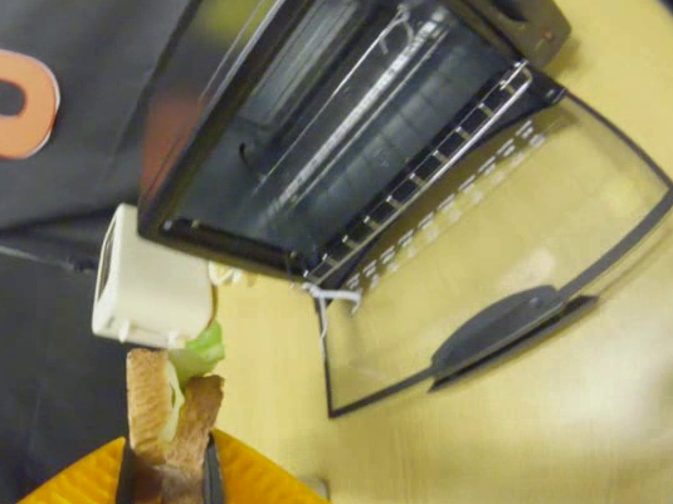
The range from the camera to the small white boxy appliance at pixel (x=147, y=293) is 46 centimetres.
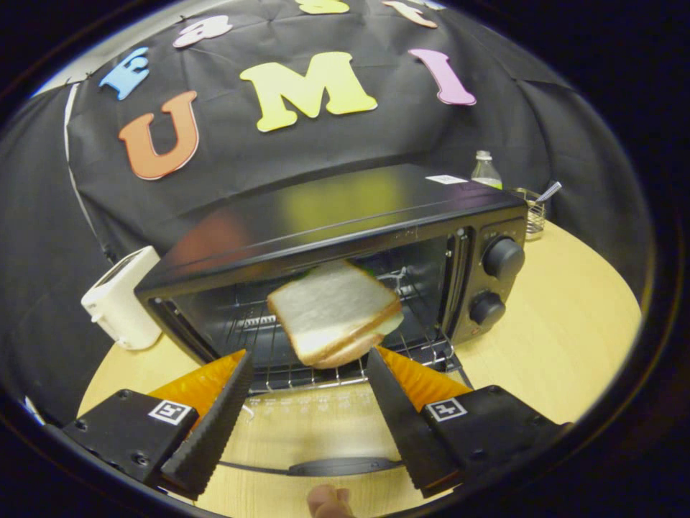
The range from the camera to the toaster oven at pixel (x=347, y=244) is 13 centimetres.
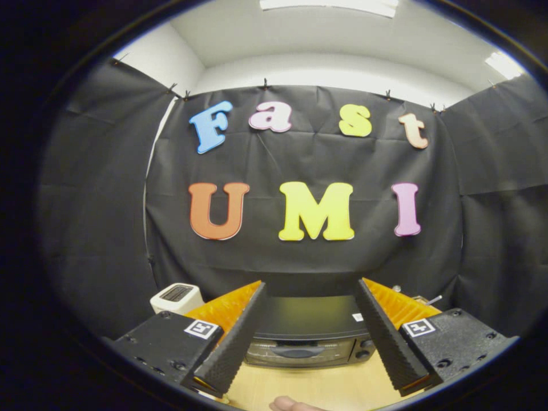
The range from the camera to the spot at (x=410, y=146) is 84 centimetres.
